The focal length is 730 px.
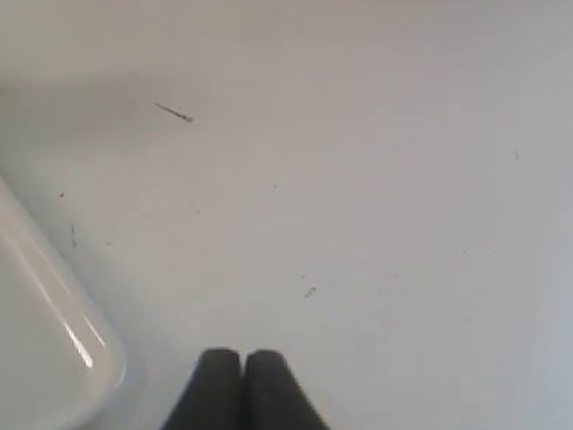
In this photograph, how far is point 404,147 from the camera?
0.42m

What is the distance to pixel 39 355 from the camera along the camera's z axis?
30.6cm

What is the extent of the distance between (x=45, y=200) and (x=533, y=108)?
0.29 meters

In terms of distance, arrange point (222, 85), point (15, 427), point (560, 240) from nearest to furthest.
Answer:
1. point (15, 427)
2. point (560, 240)
3. point (222, 85)

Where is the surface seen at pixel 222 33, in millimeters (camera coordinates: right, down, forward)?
(-48, -136, 544)

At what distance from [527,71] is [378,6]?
0.14 metres

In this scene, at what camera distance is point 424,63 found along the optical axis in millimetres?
501

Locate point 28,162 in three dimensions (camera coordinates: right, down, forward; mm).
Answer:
(-150, -31, 417)

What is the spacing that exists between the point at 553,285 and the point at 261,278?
13.0 cm

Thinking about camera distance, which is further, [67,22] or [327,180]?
[67,22]

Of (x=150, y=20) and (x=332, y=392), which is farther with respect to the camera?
(x=150, y=20)

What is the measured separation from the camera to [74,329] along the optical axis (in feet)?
1.04

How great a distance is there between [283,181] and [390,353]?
12.7 cm

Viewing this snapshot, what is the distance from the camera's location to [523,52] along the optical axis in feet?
1.67

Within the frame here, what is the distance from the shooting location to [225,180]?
0.40m

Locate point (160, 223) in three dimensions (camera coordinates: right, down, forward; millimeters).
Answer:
(-65, 4, 373)

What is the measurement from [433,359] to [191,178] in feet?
0.55

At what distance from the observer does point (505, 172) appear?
1.325ft

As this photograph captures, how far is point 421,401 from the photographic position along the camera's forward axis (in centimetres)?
29.0

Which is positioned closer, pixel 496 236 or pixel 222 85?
pixel 496 236

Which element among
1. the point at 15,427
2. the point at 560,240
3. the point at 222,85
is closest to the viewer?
the point at 15,427

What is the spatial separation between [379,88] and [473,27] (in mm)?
112

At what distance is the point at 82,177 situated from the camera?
15.93 inches
